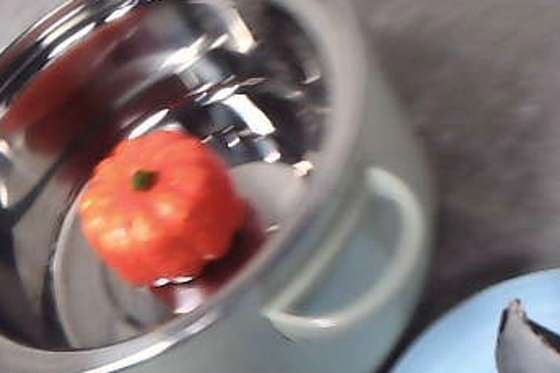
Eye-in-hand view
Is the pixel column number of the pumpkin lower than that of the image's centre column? yes
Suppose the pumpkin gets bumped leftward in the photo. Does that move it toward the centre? no
